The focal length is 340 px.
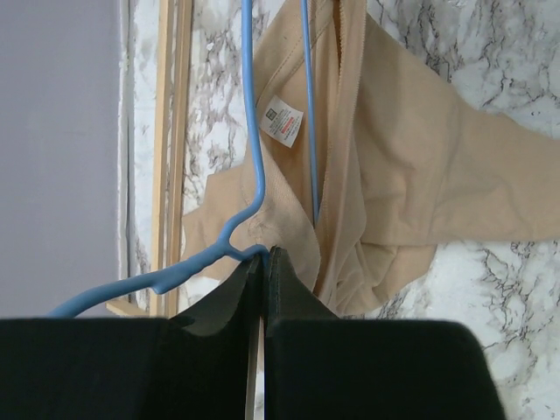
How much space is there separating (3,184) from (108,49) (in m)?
0.243

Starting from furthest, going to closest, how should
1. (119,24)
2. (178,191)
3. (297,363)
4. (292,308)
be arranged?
(119,24) > (178,191) > (292,308) > (297,363)

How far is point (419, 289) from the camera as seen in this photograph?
13.62 inches

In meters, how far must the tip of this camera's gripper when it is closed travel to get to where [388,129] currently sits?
0.202

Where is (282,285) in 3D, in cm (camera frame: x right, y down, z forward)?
(0.0, 2.0, 9.9)

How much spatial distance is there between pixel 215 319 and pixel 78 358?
0.148 ft

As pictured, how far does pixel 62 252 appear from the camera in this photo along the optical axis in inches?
19.63

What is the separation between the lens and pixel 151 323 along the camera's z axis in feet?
0.109

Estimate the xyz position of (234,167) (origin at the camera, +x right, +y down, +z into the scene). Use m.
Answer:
(-0.060, -0.057, 0.419)

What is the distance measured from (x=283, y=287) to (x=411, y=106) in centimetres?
25.0

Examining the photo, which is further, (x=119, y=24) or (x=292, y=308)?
(x=119, y=24)

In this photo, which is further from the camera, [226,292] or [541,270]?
[541,270]

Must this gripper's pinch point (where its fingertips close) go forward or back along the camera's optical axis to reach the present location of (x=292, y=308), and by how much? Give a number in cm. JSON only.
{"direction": "back", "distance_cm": 6.6}

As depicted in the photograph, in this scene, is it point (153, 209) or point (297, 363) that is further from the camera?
point (153, 209)

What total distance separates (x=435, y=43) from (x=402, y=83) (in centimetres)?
5.8

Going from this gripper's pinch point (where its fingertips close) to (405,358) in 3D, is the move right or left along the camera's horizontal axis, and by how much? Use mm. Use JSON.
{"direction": "right", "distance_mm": 18}

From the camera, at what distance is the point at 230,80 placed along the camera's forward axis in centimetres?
42.1

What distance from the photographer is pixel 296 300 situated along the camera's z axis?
0.089 meters

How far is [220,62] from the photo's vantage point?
0.425m

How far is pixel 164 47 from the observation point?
1.337 ft

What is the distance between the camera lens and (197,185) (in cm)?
47.0

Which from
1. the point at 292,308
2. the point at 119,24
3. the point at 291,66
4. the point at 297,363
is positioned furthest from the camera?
the point at 119,24

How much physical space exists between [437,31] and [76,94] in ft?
1.527

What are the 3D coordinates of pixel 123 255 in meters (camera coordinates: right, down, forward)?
(-0.269, 0.068, 0.575)

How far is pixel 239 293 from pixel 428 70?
28.2 centimetres

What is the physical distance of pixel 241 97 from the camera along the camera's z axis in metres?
0.417

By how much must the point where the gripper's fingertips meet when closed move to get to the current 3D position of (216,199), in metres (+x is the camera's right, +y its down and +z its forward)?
(-0.075, -0.038, 0.277)
